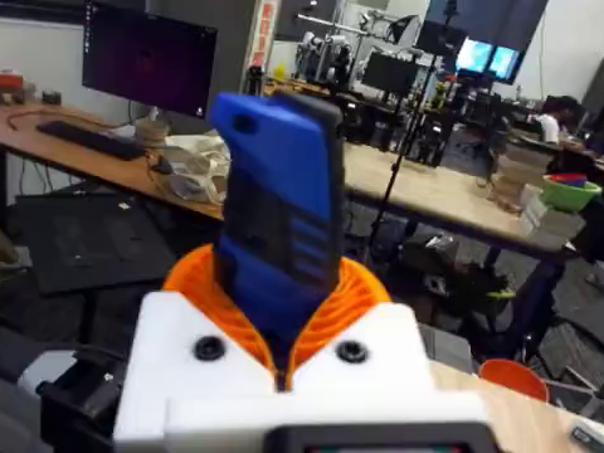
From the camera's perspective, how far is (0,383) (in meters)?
0.382

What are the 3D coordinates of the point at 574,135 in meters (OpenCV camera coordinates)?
(2.901, -0.980, 5.119)

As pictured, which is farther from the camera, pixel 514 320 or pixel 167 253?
pixel 514 320

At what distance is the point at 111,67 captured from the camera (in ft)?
5.717

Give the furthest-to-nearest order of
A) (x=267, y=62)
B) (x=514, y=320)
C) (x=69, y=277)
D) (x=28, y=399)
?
1. (x=267, y=62)
2. (x=514, y=320)
3. (x=69, y=277)
4. (x=28, y=399)

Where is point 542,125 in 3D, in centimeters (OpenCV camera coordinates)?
(223.8, -94.9, 444.6)

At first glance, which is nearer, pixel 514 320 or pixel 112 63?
pixel 112 63

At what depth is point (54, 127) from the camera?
5.578 feet

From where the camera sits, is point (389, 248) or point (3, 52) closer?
point (3, 52)

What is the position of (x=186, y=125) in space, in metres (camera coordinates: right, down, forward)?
(-0.605, -0.532, 2.372)

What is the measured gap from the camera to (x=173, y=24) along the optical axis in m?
1.624

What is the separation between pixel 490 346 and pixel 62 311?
192.4 centimetres

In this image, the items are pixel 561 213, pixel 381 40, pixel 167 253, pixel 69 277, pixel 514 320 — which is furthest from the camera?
pixel 381 40

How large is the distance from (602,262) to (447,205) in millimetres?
2349

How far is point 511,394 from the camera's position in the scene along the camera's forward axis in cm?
86.9

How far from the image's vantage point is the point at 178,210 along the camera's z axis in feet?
4.598

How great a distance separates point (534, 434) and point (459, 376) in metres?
0.140

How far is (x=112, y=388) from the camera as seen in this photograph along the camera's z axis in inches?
15.45

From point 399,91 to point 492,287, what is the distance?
2.657 meters

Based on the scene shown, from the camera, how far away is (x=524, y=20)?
15.909 feet

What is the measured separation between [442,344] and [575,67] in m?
5.012

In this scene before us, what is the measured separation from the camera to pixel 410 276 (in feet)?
8.445

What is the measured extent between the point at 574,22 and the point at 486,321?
3.993m
